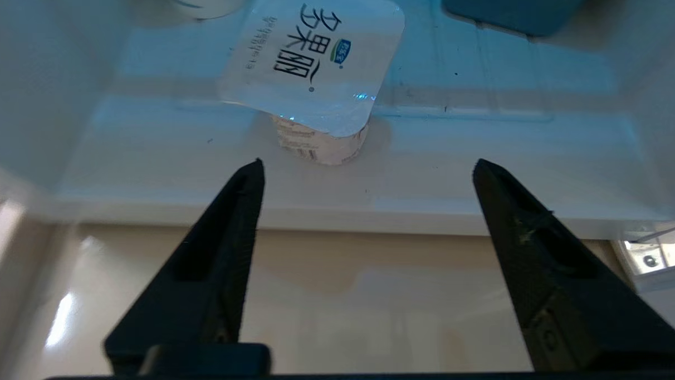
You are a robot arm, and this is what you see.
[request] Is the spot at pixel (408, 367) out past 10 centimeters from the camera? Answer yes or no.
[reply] yes
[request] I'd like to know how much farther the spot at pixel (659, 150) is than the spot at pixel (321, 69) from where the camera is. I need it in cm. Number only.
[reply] 2.8
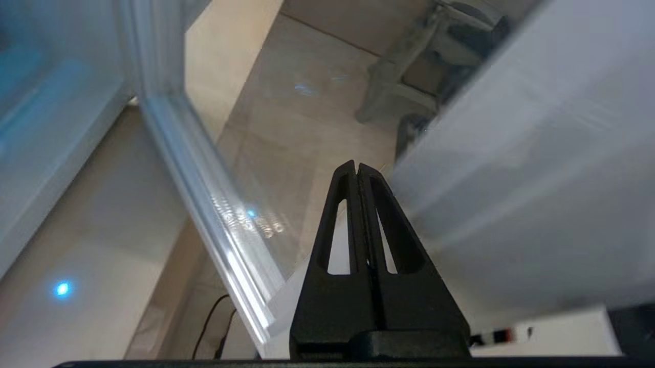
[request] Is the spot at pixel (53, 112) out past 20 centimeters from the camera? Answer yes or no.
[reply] yes
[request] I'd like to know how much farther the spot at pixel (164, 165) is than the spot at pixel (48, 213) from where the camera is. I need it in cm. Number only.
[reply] 8.1
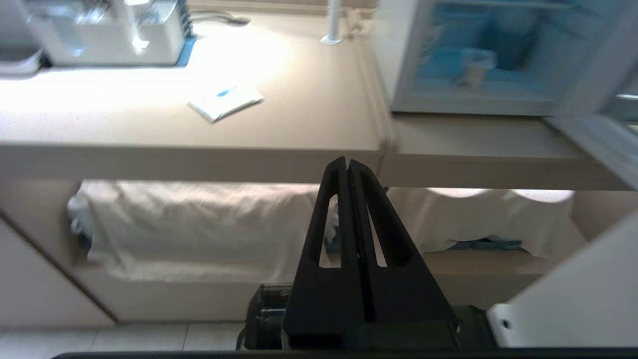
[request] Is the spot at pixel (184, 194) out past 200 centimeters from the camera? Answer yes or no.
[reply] no
